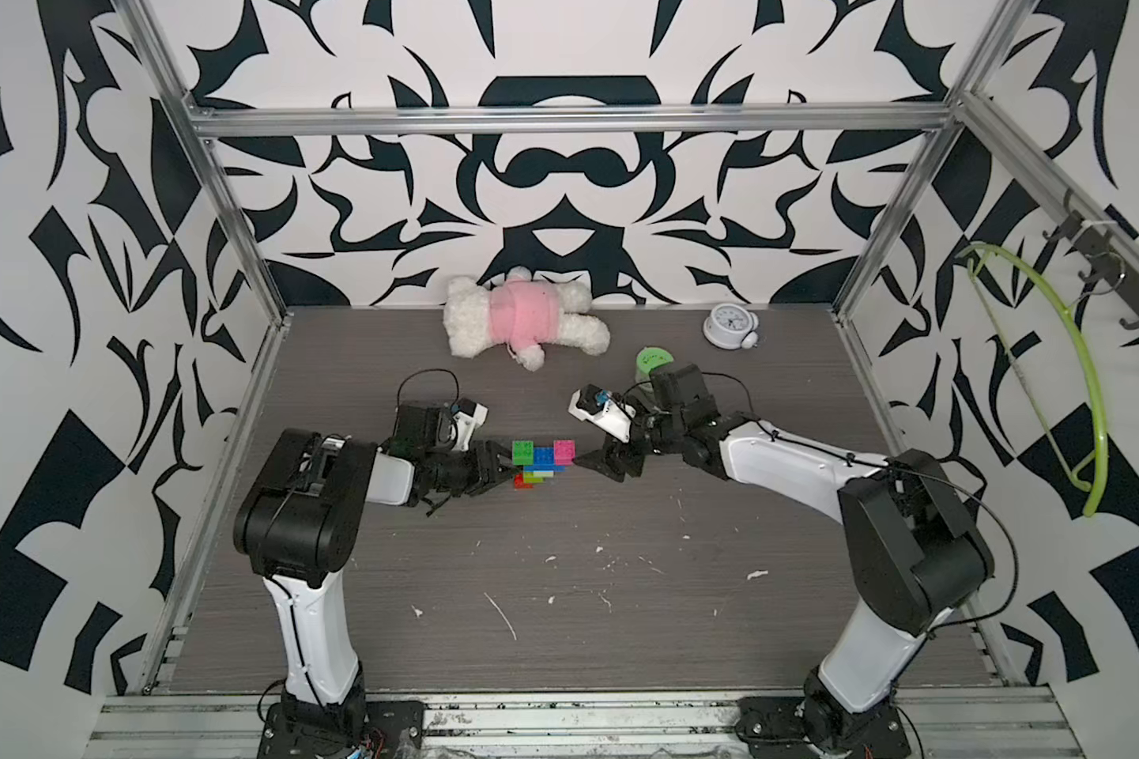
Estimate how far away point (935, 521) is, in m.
0.527
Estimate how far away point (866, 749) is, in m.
0.739
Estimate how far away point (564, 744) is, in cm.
74.9
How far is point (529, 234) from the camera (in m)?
1.144
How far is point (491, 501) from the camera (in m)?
0.953
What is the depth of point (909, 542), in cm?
48.9
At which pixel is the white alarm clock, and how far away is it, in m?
(729, 325), 1.160 m
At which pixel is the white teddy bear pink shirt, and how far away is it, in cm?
(523, 312), 109.5 cm
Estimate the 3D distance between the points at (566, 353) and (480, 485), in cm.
34.9
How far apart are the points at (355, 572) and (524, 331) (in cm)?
49.5
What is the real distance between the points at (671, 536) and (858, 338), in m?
0.647
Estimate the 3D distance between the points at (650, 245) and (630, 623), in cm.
68.4
